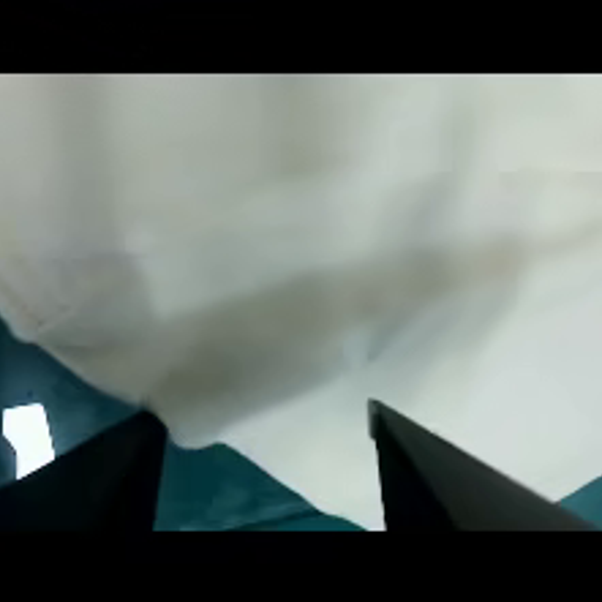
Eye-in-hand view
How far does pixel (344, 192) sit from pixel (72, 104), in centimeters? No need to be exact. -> approximately 5 cm
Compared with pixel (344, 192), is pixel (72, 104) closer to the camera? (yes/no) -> yes
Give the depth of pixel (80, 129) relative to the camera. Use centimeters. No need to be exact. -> approximately 11 cm
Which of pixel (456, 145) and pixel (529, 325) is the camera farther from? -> pixel (529, 325)
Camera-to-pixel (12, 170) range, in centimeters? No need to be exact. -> approximately 11 cm
